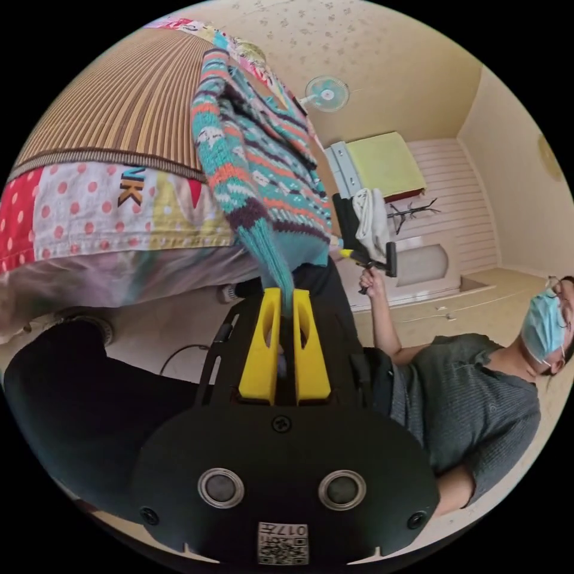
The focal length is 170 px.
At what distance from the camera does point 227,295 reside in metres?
1.121

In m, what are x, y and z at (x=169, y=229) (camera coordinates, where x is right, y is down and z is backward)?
(-0.159, -0.085, -0.179)

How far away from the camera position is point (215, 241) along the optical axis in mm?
259

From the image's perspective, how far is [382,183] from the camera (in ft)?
7.647

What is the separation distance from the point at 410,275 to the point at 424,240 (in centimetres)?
76.3

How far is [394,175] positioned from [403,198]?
1.733ft

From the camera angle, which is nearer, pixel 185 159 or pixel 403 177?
pixel 185 159

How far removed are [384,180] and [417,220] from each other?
101.2cm

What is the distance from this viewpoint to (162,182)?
0.478 ft

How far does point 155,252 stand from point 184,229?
5.2cm

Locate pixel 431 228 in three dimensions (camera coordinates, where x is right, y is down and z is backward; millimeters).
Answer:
(2772, -1265, -2438)

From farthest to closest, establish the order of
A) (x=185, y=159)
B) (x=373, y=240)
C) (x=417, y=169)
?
(x=417, y=169)
(x=373, y=240)
(x=185, y=159)

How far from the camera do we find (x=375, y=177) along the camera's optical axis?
2342 millimetres

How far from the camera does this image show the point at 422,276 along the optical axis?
8.907 ft

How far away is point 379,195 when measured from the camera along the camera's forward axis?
1.057 m

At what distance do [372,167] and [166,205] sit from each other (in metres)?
3.439

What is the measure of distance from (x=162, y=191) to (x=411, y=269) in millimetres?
3692

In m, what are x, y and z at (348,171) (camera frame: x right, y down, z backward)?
(1.015, -2.095, -2.353)

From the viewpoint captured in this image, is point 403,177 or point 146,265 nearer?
point 146,265

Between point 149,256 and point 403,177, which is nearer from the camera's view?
point 149,256

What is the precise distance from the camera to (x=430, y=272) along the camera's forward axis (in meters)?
2.624

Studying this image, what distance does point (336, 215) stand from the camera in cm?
116.8

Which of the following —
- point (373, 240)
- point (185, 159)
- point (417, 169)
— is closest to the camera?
point (185, 159)
